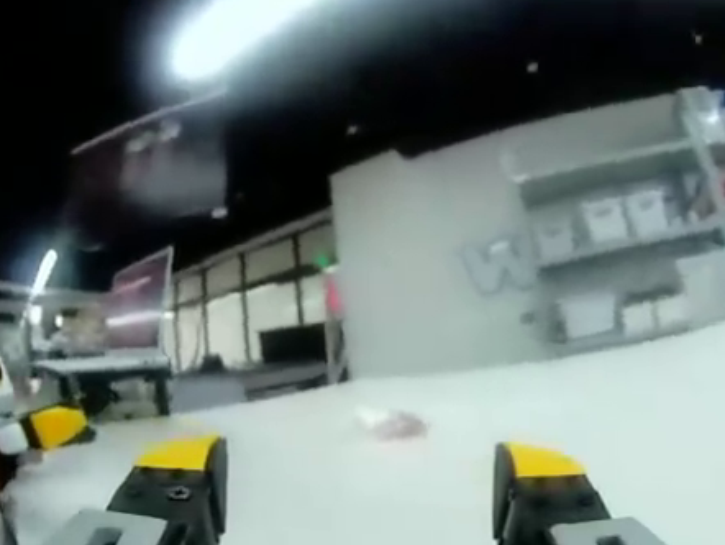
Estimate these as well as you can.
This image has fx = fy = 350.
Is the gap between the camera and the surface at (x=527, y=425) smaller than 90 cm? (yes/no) Yes
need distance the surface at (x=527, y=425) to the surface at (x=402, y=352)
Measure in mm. About 2712 mm
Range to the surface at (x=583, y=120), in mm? About 2547 mm
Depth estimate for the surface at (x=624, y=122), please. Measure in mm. About 2330 mm
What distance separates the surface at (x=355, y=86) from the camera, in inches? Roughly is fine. About 99 in
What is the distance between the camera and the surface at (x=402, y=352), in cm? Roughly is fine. About 305 cm
